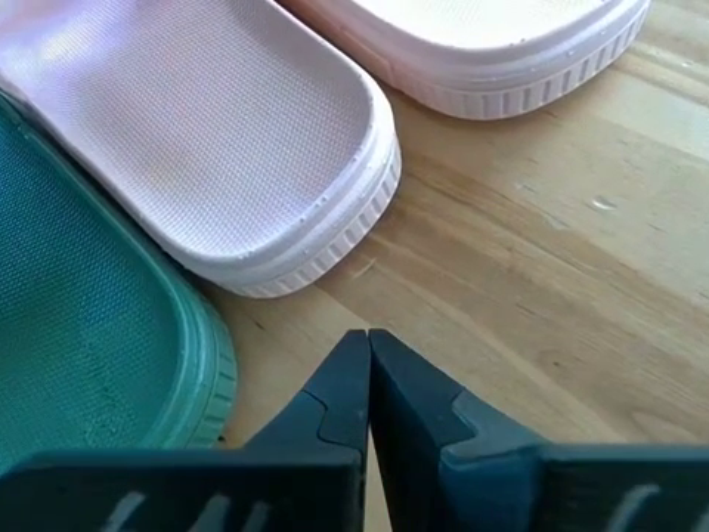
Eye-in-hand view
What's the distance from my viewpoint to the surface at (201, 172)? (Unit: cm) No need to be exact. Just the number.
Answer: 14
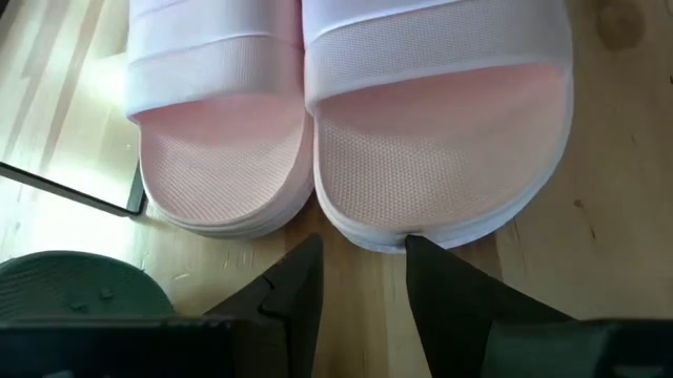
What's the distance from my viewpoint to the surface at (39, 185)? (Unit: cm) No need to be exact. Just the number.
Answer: 15
